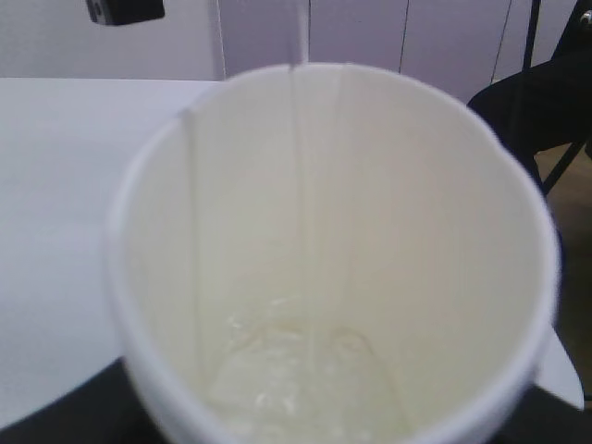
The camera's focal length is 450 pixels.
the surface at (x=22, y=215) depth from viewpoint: 0.31 m
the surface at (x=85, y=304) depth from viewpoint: 0.25 m
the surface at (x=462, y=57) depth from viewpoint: 1.73 m
